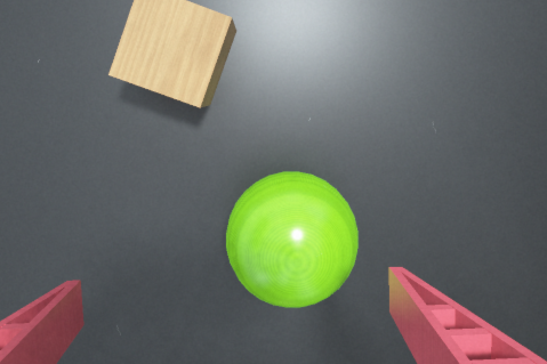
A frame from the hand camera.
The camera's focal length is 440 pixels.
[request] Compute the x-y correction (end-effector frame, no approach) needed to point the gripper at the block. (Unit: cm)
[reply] 3.3 left and 8.4 up
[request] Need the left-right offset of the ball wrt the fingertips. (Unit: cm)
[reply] 2.1 right
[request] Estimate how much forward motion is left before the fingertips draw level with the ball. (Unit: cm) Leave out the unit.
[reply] 5.2
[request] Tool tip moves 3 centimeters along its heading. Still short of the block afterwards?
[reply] yep
